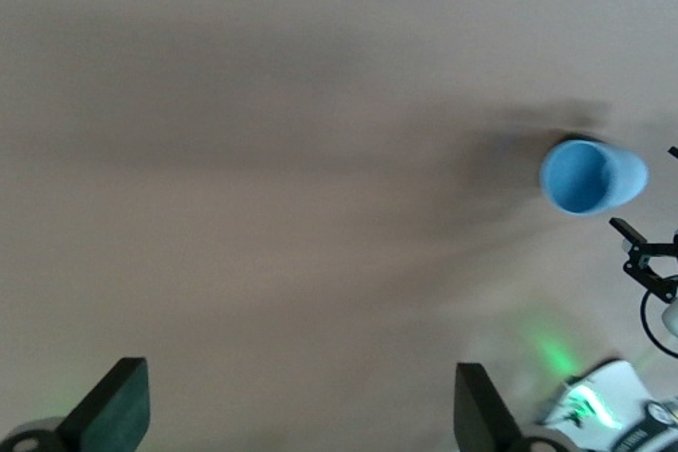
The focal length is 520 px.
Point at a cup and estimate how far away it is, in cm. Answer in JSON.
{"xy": [589, 178], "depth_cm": 56.2}
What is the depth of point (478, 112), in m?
0.49
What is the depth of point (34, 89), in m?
0.34
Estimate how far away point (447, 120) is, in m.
0.48
